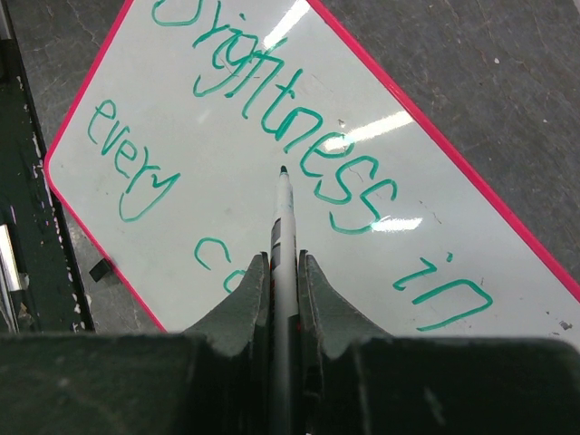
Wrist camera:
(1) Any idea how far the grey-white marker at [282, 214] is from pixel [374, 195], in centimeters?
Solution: 11.5 cm
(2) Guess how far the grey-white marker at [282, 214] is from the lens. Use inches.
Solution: 6.2 in
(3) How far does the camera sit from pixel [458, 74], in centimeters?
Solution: 49.1 cm
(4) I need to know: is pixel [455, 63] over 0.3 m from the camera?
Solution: yes
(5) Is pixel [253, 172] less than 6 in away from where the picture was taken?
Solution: no
